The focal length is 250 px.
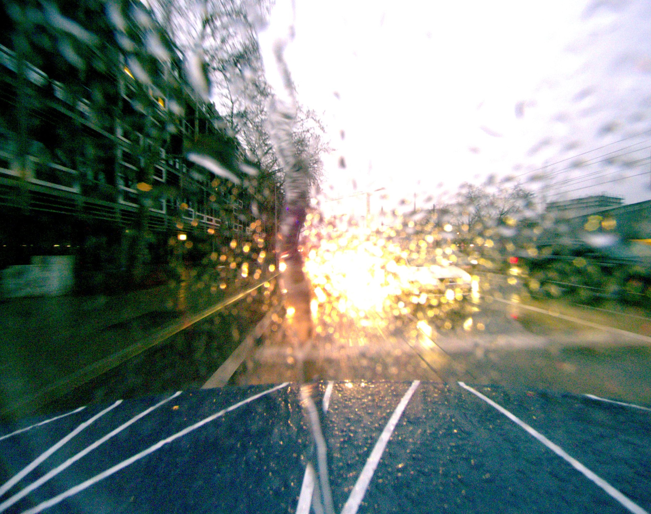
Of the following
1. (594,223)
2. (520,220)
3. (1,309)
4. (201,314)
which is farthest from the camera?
(520,220)

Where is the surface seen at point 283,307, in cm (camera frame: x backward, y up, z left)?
(-771, -154, 125)

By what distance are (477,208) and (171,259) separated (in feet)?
222

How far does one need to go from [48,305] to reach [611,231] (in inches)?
2222

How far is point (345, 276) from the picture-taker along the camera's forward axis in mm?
11168

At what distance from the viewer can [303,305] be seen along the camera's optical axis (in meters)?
7.14

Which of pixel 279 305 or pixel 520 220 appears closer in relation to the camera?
pixel 279 305

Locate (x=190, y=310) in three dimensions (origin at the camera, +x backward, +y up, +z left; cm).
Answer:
(-699, -145, 363)

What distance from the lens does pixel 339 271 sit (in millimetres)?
10508

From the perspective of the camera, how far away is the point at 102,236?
19.8 meters

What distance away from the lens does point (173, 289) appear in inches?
428

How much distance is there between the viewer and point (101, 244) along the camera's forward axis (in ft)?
71.0

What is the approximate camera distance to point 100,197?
1573 centimetres

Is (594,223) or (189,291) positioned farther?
(594,223)

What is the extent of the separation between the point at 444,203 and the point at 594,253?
17627mm

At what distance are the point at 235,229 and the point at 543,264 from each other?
36757 millimetres

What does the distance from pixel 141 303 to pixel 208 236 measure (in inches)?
1054

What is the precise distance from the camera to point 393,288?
934 centimetres

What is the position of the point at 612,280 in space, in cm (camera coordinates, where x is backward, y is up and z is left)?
(-603, -57, -706)

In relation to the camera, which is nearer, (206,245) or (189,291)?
(189,291)

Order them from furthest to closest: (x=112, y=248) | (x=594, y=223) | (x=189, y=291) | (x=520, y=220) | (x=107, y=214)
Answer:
(x=520, y=220)
(x=594, y=223)
(x=112, y=248)
(x=107, y=214)
(x=189, y=291)

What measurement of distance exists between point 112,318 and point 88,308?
1.85 meters

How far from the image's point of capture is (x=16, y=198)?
10.5 m
